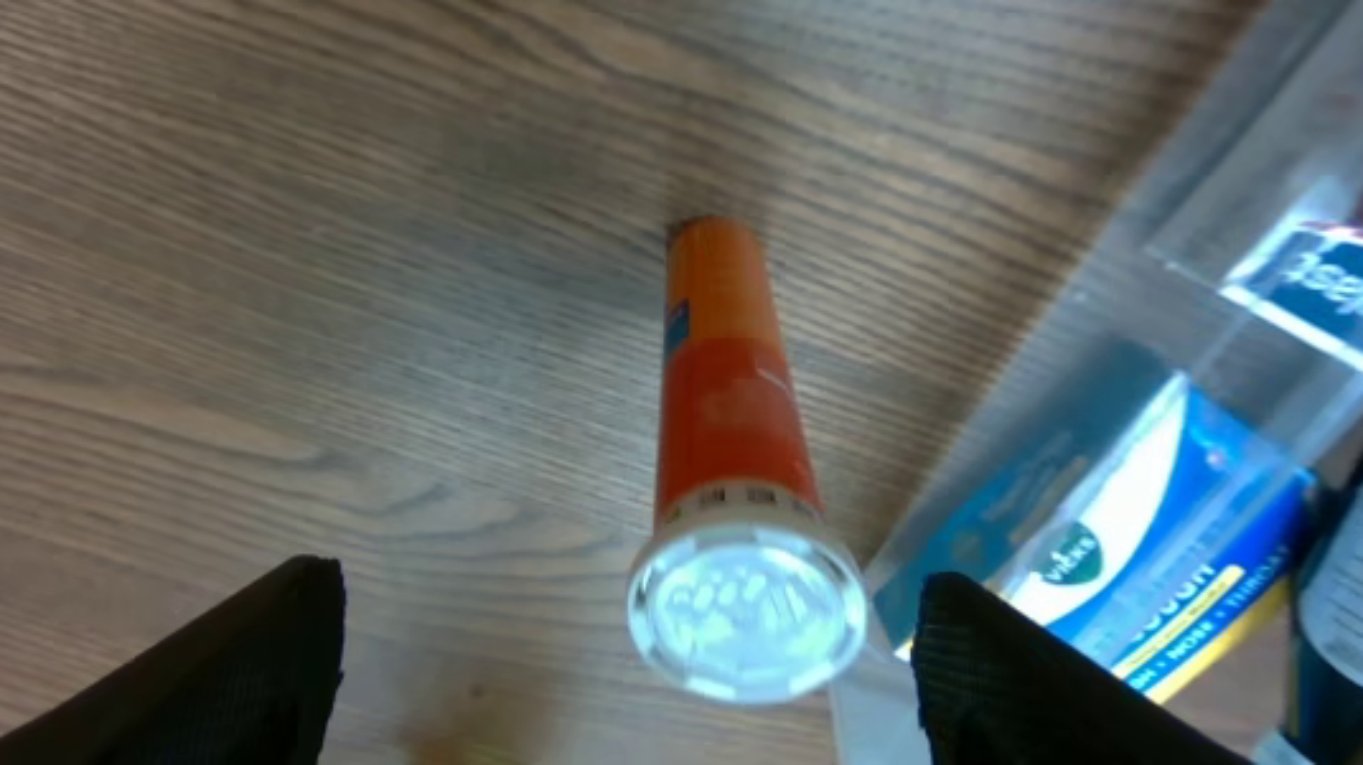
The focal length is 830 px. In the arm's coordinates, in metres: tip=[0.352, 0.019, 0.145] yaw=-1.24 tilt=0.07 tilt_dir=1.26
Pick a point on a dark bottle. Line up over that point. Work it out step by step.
Dark bottle: at (1361, 700)
Going straight down, the gripper lands at: (657, 216)
Offset right in the image: about 0.176 m
Offset up in the image: about -0.096 m
Image right, in the arm's axes = (cos(yaw), sin(yaw)) = (cos(-1.24), sin(-1.24)) = (0.325, -0.946)
Image up, in the arm's axes = (-sin(yaw), cos(yaw)) = (0.946, 0.325)
Move = offset right * image right + offset up * image up = 0.176 * (0.325, -0.946) + (-0.096) * (0.946, 0.325) = (-0.034, -0.198) m
New position = tip + move = (0.352, 0.019) + (-0.034, -0.198) = (0.318, -0.179) m
Length of the move = sqrt((-0.034)^2 + (-0.198)^2) = 0.201 m
Lined up to begin with (within 0.02 m)? 0.201 >= 0.02, so no
